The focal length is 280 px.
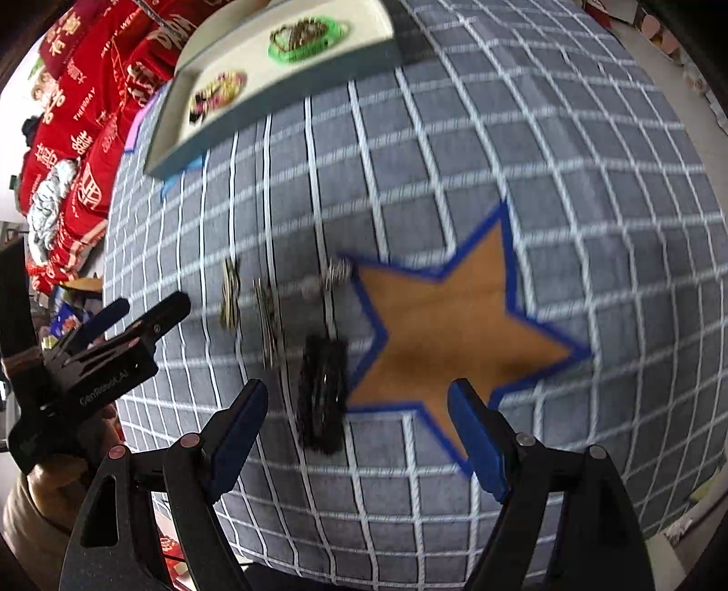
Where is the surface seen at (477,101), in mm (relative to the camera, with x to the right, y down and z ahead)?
(82, -142, 137)

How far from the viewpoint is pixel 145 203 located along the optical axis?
26.6 cm

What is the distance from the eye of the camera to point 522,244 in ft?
0.435

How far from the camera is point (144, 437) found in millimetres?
270

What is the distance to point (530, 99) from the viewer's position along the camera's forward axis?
0.403 feet

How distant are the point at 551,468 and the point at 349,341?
12.9 centimetres

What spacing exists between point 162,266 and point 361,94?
0.250 metres

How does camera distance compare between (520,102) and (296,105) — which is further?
(296,105)

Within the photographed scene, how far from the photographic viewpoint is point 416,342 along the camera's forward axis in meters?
0.153

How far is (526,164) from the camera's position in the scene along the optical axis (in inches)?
5.09

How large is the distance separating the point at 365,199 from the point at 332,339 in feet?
0.293

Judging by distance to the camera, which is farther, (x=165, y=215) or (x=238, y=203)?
(x=165, y=215)

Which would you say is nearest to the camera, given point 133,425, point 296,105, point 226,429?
point 226,429

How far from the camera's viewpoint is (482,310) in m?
0.141

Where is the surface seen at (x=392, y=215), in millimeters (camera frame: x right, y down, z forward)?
(21, -56, 159)

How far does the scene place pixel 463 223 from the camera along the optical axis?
0.144 m

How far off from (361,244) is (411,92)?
0.403 feet
